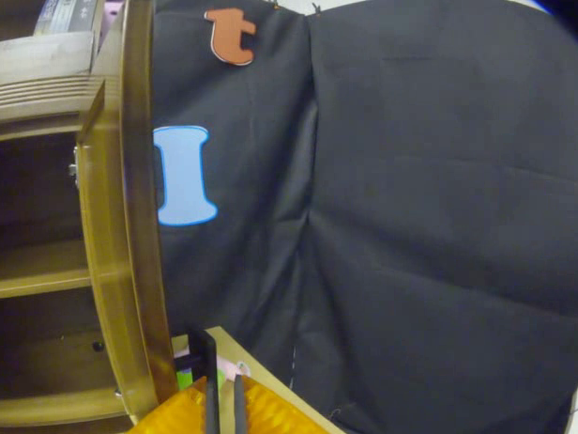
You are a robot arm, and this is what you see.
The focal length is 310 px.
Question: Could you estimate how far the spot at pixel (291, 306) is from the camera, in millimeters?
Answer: Approximately 1114 millimeters.

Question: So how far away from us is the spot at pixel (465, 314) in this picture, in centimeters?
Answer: Approximately 66.4 centimeters.

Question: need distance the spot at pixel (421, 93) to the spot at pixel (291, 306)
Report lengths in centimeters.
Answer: Approximately 94.5 centimeters.

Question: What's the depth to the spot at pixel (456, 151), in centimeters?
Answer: Approximately 65.9 centimeters.

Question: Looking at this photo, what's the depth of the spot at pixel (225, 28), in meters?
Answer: Approximately 0.800 meters.

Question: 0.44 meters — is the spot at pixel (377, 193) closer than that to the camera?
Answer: No.

